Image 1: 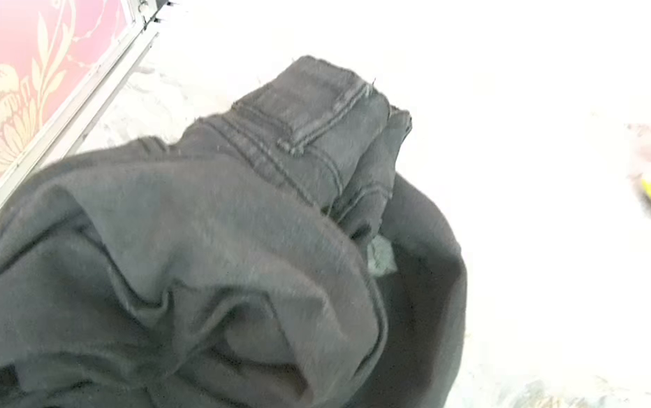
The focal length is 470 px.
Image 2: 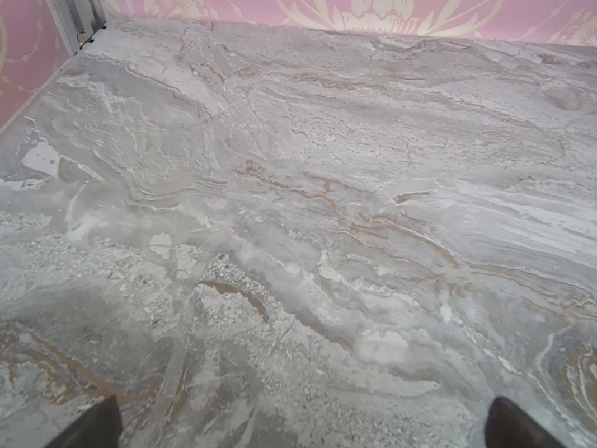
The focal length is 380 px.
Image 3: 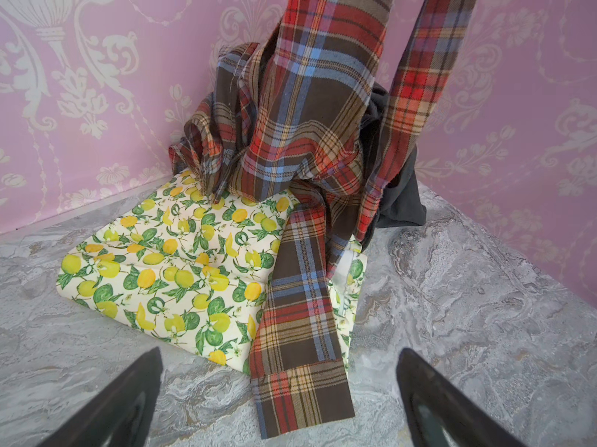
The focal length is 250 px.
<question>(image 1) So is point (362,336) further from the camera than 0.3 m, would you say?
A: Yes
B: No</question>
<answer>B</answer>
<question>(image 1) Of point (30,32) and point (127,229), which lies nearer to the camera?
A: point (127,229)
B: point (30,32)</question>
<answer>A</answer>
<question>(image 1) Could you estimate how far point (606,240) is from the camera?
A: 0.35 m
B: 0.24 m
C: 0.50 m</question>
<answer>A</answer>
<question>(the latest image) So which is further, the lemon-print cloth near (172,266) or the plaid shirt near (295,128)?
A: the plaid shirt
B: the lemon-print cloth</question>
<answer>B</answer>
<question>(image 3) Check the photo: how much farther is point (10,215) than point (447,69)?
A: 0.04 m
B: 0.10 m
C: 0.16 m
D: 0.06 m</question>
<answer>C</answer>
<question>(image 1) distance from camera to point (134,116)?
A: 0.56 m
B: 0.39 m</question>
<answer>B</answer>
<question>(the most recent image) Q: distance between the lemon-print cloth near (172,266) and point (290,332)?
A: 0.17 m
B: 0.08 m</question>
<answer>A</answer>
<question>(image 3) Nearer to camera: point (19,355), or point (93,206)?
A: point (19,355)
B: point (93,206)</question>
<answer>A</answer>
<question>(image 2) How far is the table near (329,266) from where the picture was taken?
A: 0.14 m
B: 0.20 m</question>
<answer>B</answer>
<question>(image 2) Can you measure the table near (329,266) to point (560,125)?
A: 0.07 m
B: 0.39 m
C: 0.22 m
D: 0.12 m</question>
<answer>C</answer>
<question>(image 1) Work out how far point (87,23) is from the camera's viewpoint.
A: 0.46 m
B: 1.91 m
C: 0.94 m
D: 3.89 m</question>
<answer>A</answer>
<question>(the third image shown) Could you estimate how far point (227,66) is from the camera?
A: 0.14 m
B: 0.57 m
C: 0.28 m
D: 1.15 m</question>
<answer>C</answer>
